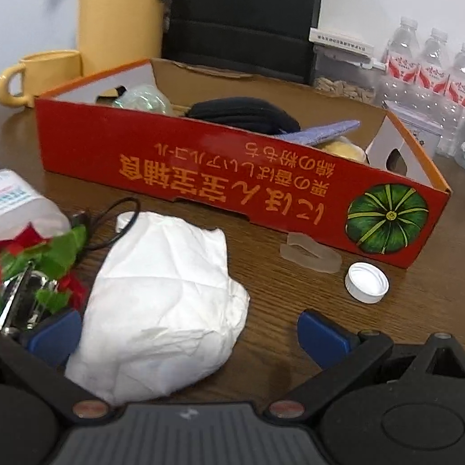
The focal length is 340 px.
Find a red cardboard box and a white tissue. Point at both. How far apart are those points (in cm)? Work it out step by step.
Red cardboard box: pixel (378, 213), depth ≈ 20.1 cm
White tissue: pixel (166, 314), depth ≈ 12.9 cm
Gap across the image ≈ 14.4 cm
Depth gap = 20.1 - 12.9 = 7.2 cm
Straight-line distance = √(gap across the image² + depth gap²) = √(14.4² + 7.2²) = 16.1 cm
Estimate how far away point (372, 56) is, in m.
0.379
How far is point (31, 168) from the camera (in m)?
0.289
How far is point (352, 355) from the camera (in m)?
0.075
